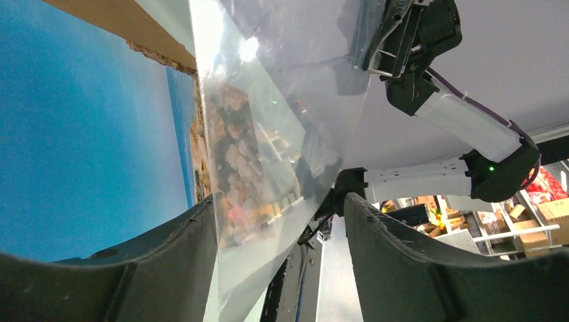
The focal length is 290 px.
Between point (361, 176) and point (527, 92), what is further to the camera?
point (527, 92)

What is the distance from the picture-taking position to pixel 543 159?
0.911 metres

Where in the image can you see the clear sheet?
[282, 100]

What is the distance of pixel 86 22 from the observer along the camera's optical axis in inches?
13.60

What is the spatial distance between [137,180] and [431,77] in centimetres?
45.4

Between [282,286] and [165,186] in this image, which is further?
[282,286]

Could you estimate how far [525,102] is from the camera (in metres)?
0.756

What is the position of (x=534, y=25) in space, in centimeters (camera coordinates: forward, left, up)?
(63.7, -55.1, 30.2)

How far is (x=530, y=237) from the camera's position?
346.6 centimetres

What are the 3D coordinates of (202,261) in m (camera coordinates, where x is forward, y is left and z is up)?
(0.109, 0.032, -0.038)

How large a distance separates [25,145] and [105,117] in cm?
8.6

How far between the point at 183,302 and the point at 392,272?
0.064m

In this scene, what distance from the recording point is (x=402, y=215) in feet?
3.184

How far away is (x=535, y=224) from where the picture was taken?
11.585ft

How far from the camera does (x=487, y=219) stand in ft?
12.683

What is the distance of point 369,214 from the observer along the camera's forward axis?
0.354ft

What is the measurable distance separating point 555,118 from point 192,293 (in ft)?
3.349

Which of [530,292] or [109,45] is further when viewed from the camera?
[109,45]
